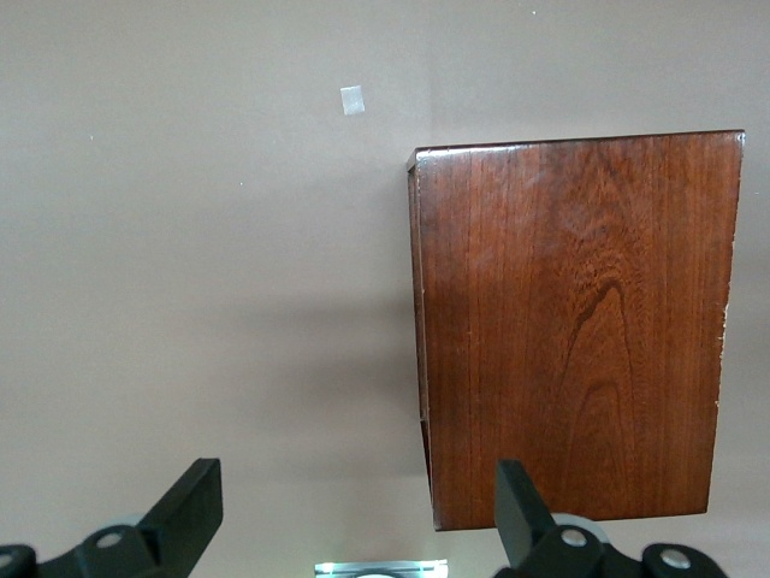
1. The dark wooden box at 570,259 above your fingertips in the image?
yes
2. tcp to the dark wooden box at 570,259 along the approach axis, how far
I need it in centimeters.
22.0 centimeters
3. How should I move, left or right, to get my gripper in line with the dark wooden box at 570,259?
right
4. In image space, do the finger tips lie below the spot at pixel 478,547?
no
